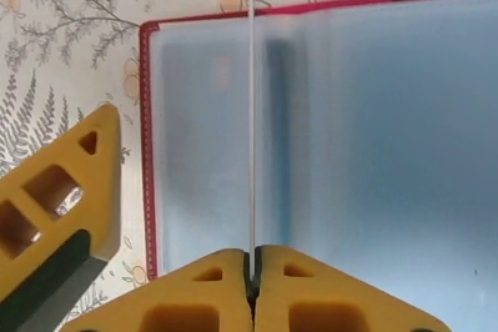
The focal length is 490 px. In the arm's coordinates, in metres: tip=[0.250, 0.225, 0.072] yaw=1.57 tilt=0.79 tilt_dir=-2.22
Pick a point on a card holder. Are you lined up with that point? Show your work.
Card holder: at (412, 170)
Where the gripper would land if lowered straight down: (375, 216)
Offset right in the picture ≈ 0.010 m
Offset up in the picture ≈ 0.014 m
Picture right, in the arm's axes = (cos(yaw), sin(yaw)) = (cos(1.57), sin(1.57)) = (0.001, 1.000)
Picture up, in the arm's axes = (-sin(yaw), cos(yaw)) = (-1.000, 0.001)
Move = offset right * picture right + offset up * picture up = 0.010 * (0.001, 1.000) + 0.014 * (-1.000, 0.001) = (-0.014, 0.010) m
New position = tip + move = (0.250, 0.225) + (-0.014, 0.010) = (0.236, 0.235) m
Length of the move = sqrt((-0.014)^2 + 0.010^2) = 0.017 m
Lined up (within 0.02 m)? 0.017 < 0.02, so yes
